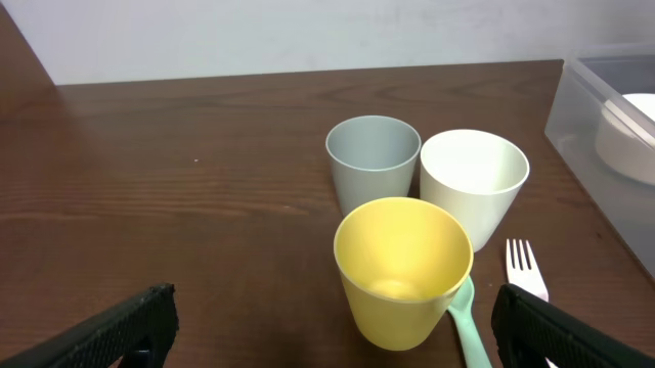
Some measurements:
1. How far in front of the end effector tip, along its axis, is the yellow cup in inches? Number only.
4.8
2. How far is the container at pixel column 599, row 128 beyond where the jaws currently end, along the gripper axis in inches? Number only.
8.7
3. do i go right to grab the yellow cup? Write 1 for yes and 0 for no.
1
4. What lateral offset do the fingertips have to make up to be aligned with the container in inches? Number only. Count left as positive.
-9.7
